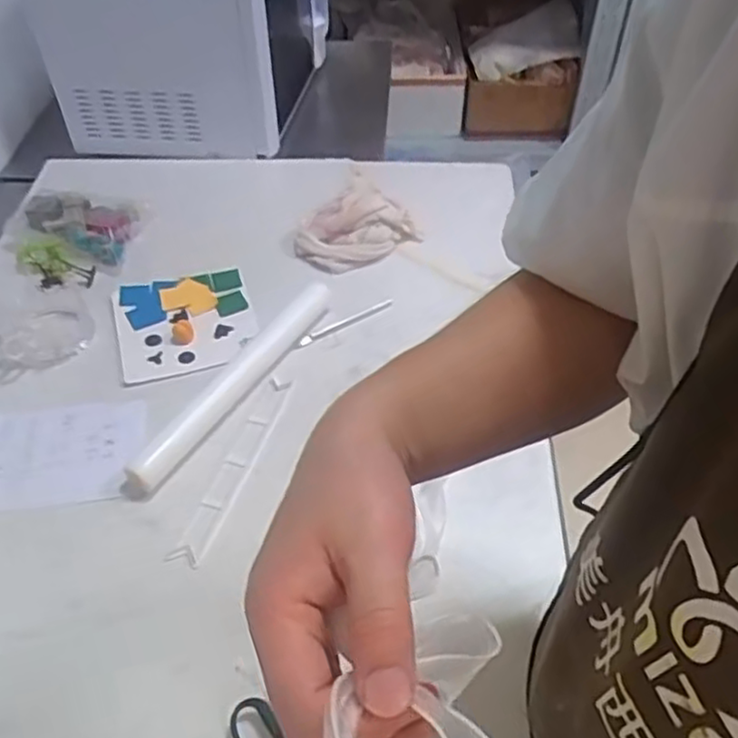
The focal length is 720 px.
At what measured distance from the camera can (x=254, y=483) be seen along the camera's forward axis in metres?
0.739

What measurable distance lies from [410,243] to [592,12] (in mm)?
1382

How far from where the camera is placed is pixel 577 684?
13.83 inches

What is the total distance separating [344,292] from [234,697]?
0.514 metres

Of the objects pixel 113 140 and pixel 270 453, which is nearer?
pixel 270 453

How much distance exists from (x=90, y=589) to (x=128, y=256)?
1.658ft

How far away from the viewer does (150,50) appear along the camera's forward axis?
103.3 cm

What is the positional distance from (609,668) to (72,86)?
1.085m

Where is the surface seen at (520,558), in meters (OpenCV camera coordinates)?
(0.143, 0.180, 0.672)

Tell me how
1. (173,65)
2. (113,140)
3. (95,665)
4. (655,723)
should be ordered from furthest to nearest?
(113,140)
(173,65)
(95,665)
(655,723)

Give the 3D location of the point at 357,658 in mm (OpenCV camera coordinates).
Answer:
(-4, 104, 251)

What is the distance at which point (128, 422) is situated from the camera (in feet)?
2.629

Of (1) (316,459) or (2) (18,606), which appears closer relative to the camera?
(1) (316,459)

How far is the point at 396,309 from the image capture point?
0.921 metres

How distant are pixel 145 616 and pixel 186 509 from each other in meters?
0.114

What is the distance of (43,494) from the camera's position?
734 millimetres

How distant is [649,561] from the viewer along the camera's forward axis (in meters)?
0.307

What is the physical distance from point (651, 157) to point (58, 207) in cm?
92.8

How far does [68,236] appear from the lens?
990 mm

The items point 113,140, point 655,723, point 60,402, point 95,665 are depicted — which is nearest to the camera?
point 655,723

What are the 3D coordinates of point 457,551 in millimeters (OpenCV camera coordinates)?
(83, 172, 667)

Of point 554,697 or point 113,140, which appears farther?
point 113,140

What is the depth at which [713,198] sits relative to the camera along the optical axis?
0.917ft
